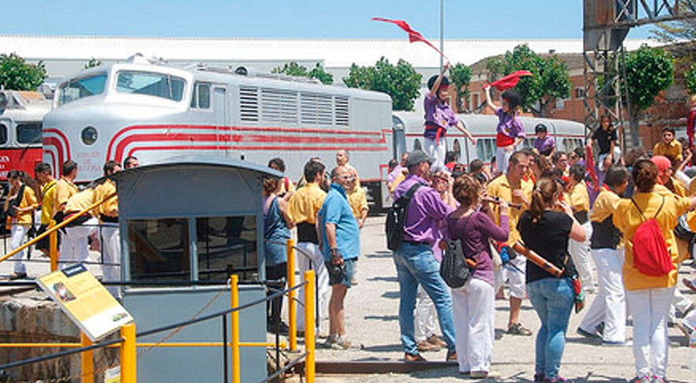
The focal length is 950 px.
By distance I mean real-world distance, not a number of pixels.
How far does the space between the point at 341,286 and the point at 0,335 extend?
197 inches

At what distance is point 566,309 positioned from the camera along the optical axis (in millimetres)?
7930

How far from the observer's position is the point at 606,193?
9.49 metres

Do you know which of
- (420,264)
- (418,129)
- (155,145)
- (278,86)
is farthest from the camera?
(418,129)

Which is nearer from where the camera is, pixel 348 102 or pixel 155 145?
pixel 155 145

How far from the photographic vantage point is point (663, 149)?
49.1ft

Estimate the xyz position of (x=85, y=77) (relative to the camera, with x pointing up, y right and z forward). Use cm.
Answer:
(258, -595, 2169)

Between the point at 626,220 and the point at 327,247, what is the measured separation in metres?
3.24

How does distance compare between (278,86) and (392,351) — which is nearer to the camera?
(392,351)

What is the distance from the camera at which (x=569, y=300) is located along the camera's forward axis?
7.95 metres

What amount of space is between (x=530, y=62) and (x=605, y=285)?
57901 mm

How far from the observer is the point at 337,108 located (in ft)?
87.9

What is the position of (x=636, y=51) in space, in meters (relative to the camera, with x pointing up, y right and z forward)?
(8.08, 16.65, 54.98)

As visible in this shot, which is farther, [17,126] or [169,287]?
[17,126]

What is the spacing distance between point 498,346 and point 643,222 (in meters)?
2.55

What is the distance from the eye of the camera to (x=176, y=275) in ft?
31.1

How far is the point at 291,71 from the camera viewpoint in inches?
2796

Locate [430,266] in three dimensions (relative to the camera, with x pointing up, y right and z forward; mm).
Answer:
(-711, 786, 9077)

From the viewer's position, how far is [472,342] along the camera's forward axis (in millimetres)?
8509

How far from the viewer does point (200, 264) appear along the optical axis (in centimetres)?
945

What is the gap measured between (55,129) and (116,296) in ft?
34.8

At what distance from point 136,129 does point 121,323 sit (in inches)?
568

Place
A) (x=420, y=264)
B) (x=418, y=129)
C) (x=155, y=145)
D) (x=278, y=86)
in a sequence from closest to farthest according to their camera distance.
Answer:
(x=420, y=264) → (x=155, y=145) → (x=278, y=86) → (x=418, y=129)
